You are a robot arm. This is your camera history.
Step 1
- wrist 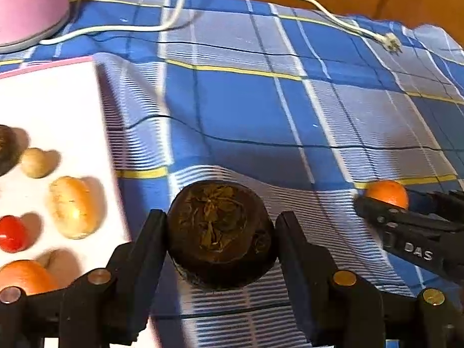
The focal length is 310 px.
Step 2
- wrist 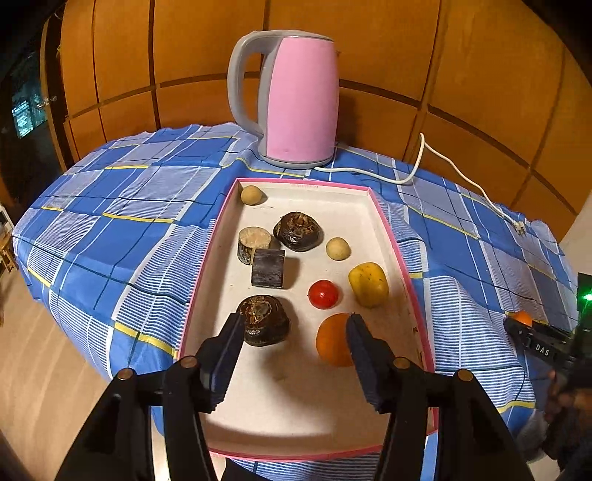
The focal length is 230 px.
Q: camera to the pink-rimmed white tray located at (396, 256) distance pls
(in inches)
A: 8.7 inches.
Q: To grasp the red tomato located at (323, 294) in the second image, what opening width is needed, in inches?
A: 1.1 inches.
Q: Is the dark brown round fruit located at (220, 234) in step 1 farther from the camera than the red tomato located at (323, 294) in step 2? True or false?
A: False.
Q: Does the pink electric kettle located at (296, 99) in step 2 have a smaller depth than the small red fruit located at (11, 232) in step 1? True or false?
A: False.
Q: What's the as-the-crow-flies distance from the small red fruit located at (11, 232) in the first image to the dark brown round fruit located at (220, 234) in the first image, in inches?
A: 5.8 inches.
